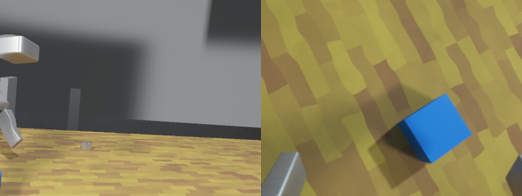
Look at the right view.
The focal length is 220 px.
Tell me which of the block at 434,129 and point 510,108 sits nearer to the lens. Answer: block at 434,129
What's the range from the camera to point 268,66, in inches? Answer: 6.1
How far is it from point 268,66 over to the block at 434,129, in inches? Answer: 4.7
